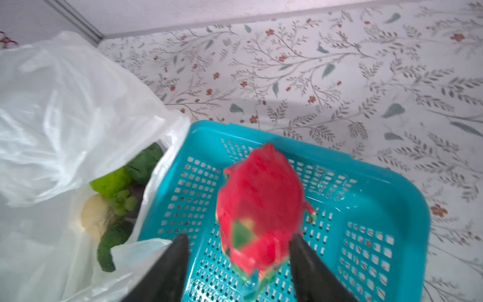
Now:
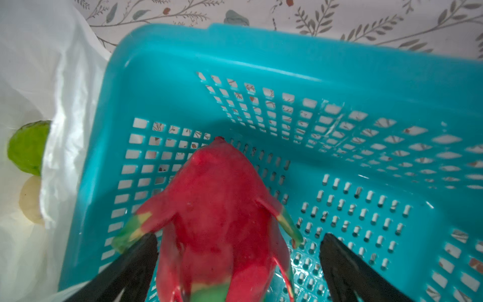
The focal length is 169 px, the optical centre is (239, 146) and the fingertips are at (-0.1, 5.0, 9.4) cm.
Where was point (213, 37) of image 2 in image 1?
[229, 127]
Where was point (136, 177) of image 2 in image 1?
[182, 187]
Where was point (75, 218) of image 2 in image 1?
[153, 203]
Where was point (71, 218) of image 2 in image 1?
[151, 203]
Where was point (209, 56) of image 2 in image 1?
[226, 133]
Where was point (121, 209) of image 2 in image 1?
[172, 204]
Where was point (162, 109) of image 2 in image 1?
[200, 154]
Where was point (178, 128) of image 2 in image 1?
[205, 164]
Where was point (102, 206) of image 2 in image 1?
[165, 200]
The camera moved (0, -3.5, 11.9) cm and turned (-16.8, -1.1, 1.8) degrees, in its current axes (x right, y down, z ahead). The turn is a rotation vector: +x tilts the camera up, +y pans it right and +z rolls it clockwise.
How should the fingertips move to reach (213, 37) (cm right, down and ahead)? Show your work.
Same point in image 1: (229, 127)
Lens distortion: small, but non-square pixels can throw off triangulation
Depth ~ 7.8 cm
Right of the camera ~ -1.2 cm
Down from the camera ~ -4.7 cm
Offset = (right, down, depth) - fingertips = (-1.2, -4.7, 7.8) - (-0.1, 5.0, 9.4) = (-1.1, -9.7, -1.6) cm
Is that point where the fingertips would close? no
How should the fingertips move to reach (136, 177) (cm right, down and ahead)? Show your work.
Same point in image 1: (182, 187)
Lens distortion: small
With the camera's turn undone = (182, 187) rotated by (16.8, 1.1, -1.8) degrees = (188, 138)
Disparity in x = 188 - 136 = 52 px
Pixels from centre = 188 - 239 = -51 px
Depth = (focal length * move right - pixels from centre * move ahead) / disparity = (169 * 0 - (-51) * 11.9) / 52 = (0 - (-606.9)) / 52 = 606.9 / 52 = 11.7 cm
Right of the camera = (x - centre x) * depth / focal length = (136 - 239) * 11.7 / 169 = -7.1 cm
Down from the camera = (y - centre y) * depth / focal length = (177 - 146) * 11.7 / 169 = 2.1 cm
Offset = (right, down, depth) - fingertips = (-7.1, 2.1, 11.7) - (-0.1, 5.0, 9.4) = (-7.0, -2.9, 2.3) cm
Is that point where the fingertips would close? no
